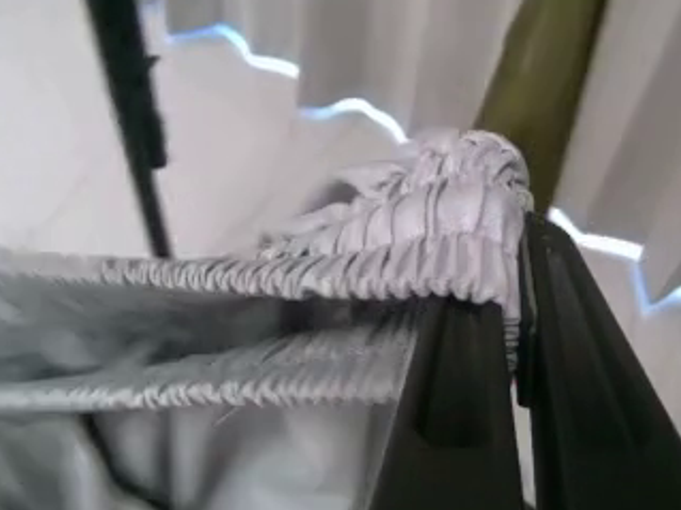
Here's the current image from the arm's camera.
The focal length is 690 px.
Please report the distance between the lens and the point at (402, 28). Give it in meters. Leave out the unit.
1.304
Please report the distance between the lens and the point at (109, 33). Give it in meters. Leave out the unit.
0.640
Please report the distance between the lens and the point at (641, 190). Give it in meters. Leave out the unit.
1.186
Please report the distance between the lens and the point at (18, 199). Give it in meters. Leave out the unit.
1.325
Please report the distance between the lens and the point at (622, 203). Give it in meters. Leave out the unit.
1.227
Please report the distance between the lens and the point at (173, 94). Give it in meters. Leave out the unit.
1.520
